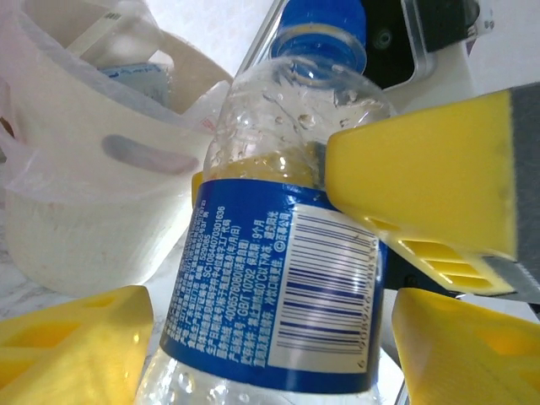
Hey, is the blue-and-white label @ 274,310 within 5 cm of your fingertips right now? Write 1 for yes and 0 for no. 1
